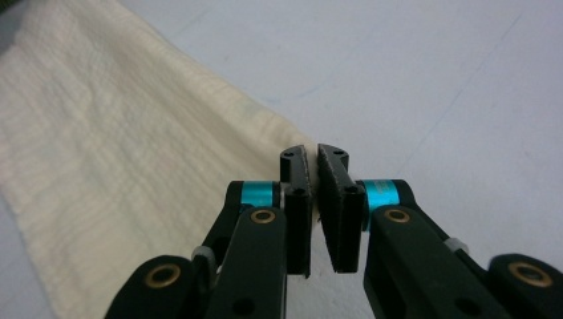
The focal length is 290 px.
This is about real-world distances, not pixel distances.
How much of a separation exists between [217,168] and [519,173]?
15.7cm

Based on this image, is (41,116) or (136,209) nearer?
(136,209)

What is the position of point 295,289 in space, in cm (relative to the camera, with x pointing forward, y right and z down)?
(13.5, 0.7, 6.1)

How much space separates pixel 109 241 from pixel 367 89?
0.177 m

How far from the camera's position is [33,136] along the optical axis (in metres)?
0.213

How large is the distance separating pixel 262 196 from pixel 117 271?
0.388ft

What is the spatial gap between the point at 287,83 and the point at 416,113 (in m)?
0.083

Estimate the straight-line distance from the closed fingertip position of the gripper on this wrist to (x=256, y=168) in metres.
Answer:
0.049

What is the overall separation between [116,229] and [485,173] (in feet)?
0.661

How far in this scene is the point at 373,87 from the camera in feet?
0.592

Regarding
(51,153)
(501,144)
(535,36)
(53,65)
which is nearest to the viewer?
(501,144)

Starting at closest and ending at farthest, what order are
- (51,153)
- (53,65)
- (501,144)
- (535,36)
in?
(501,144), (535,36), (51,153), (53,65)

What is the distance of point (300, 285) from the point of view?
13.5 centimetres

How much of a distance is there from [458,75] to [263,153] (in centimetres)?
12.9

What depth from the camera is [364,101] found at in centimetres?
17.6

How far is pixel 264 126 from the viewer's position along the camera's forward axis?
154mm

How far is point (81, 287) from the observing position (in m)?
0.153

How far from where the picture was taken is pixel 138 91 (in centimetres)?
21.1

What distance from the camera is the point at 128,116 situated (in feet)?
0.670

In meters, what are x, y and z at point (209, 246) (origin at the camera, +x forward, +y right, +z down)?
(0.069, -0.017, 0.021)

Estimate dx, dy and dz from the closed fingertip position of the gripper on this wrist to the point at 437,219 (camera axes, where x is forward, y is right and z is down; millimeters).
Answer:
(26, 66, 23)

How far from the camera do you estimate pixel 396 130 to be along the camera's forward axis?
163 mm

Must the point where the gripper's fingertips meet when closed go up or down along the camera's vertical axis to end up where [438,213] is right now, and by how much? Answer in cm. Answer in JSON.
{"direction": "down", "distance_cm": 2.0}

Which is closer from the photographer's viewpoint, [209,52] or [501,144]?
[501,144]

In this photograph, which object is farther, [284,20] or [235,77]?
[284,20]

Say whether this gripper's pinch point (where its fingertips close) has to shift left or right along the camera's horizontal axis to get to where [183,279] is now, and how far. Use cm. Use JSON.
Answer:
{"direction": "left", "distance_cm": 2.7}

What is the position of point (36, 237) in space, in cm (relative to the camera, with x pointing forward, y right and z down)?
(17.2, -14.7, 4.7)
